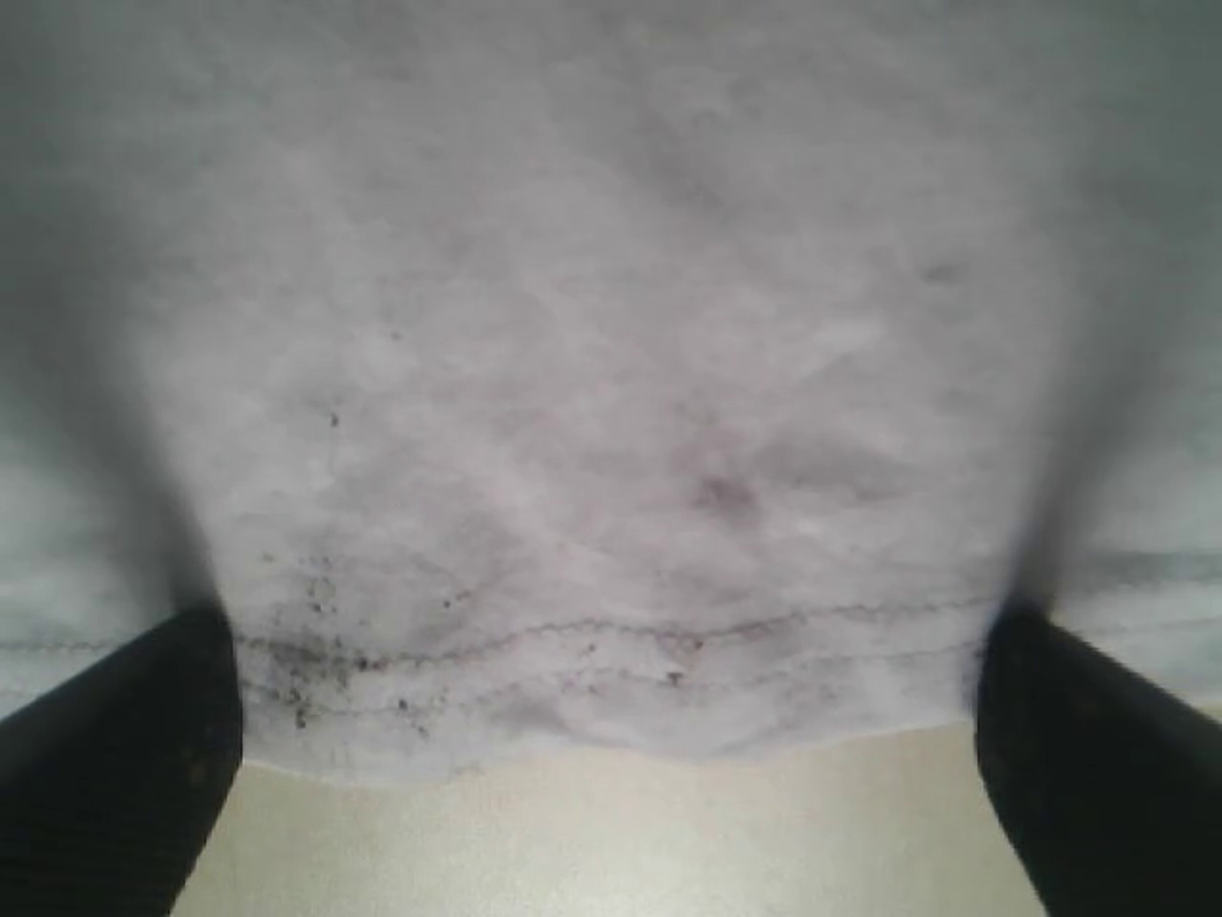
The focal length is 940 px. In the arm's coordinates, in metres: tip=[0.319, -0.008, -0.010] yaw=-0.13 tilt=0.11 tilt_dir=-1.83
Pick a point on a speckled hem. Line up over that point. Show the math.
Speckled hem: at (611, 648)
Where the gripper would land: (619, 668)
Error right in the picture ≈ -0.001 m
Error up in the picture ≈ 0.003 m
Picture right, in the arm's axes = (cos(yaw), sin(yaw)) = (cos(-0.13), sin(-0.13)) = (0.992, -0.130)
Picture up, in the arm's axes = (-sin(yaw), cos(yaw)) = (0.130, 0.992)
Move = error right * picture right + error up * picture up = -0.001 * (0.992, -0.130) + 0.003 * (0.130, 0.992) = (-0.001, 0.003) m
New position = tip + move = (0.319, -0.008) + (-0.001, 0.003) = (0.318, -0.005) m
Length of the move = sqrt((-0.001)^2 + 0.003^2) = 0.003 m
Lined up before moving (within 0.02 m)? 0.003 < 0.02, so yes
